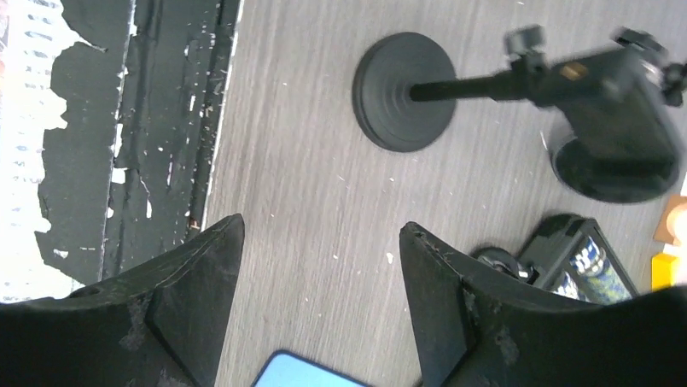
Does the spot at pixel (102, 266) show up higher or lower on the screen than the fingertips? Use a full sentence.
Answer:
In the frame, the spot at pixel (102, 266) appears lower than the fingertips.
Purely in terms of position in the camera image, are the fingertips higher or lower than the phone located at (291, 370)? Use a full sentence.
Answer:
The fingertips are higher in the camera image.
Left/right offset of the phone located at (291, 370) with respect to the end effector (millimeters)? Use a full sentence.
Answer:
The left-right offset of the phone located at (291, 370) with respect to the end effector is 32 mm left.
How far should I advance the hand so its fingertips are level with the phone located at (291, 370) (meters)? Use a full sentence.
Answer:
The gripper's remaining advance to be level with the phone located at (291, 370) is 0.005 m.
